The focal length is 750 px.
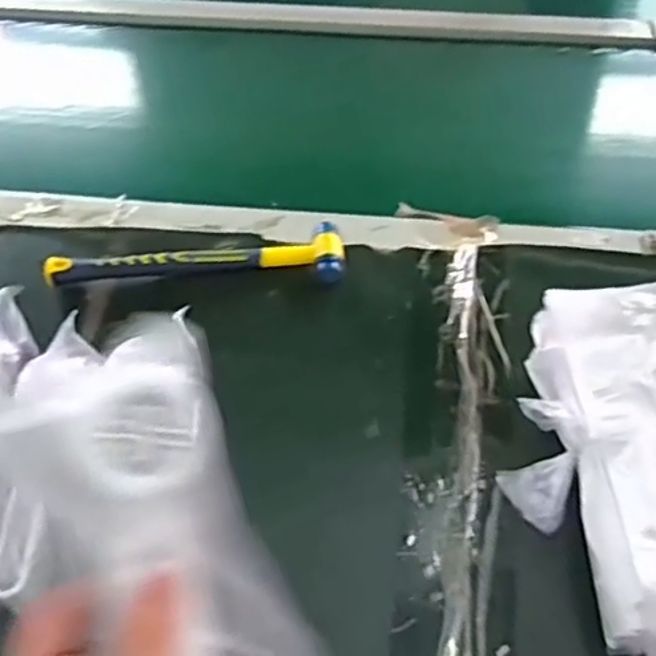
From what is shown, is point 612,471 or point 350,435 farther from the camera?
point 350,435

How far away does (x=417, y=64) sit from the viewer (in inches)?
39.71

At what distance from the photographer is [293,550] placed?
0.57 metres

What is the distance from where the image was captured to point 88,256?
654 mm

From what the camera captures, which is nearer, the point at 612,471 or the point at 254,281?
the point at 612,471

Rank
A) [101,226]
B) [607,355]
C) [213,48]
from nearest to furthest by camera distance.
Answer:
[607,355] → [101,226] → [213,48]

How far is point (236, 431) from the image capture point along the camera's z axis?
1.905 ft

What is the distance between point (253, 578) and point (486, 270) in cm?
35.5

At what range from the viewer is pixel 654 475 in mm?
454

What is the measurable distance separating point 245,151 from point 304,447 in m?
0.61

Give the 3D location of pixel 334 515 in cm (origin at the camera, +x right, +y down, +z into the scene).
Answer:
(0.6, 13.9, 56.3)

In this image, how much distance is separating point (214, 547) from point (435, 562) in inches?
7.80

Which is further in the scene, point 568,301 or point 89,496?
point 568,301

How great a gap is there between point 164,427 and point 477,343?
1.029ft

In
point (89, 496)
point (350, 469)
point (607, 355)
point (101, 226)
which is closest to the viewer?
point (89, 496)

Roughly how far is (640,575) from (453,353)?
0.21 m

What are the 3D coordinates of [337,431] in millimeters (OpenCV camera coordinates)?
(8, 77, 561)

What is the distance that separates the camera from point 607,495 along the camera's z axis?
45.4 centimetres

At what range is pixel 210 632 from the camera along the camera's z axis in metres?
0.34

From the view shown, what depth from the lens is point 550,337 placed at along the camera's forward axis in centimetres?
51.8

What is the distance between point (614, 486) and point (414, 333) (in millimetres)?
201

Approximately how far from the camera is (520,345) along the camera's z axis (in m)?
0.57

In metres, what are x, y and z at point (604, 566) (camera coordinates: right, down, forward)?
(0.163, 0.140, 0.440)
